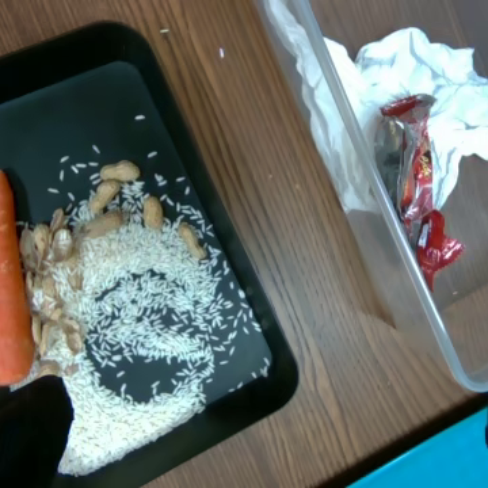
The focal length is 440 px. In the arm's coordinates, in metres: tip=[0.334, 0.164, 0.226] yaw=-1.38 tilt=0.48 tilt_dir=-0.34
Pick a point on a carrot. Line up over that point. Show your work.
Carrot: at (3, 324)
Where the gripper would land: (198, 277)
Error right in the picture ~ -0.120 m
Error up in the picture ~ -0.024 m
Picture right, in the arm's axes = (cos(yaw), sin(yaw)) = (cos(-1.38), sin(-1.38)) = (0.190, -0.982)
Picture up, in the arm's axes = (-sin(yaw), cos(yaw)) = (0.982, 0.190)
Move = error right * picture right + error up * picture up = -0.120 * (0.190, -0.982) + (-0.024) * (0.982, 0.190) = (-0.046, 0.113) m
Goal = tip + move = (0.334, 0.164) + (-0.046, 0.113) = (0.288, 0.277) m
Distance to move = sqrt((-0.046)**2 + 0.113**2) = 0.122 m
Lined up already (within 0.02 m)? 0.122 >= 0.02, so no
